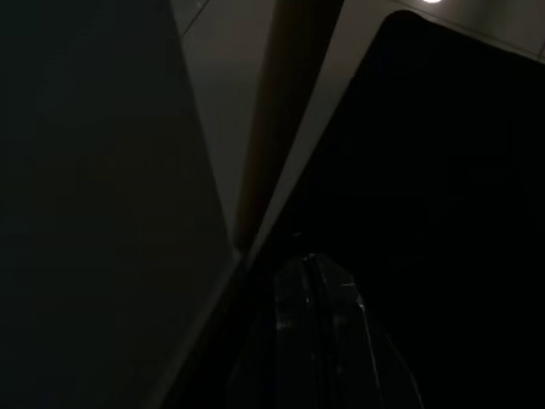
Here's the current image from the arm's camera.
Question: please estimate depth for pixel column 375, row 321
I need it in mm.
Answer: approx. 83 millimetres

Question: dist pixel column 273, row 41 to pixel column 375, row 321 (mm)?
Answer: approx. 328 millimetres

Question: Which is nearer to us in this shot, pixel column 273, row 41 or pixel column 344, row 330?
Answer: pixel column 344, row 330

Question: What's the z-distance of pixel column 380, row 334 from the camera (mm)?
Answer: approx. 81 millimetres

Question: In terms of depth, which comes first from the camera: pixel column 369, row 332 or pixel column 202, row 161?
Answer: pixel column 369, row 332

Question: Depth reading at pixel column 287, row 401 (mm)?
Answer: approx. 70 millimetres

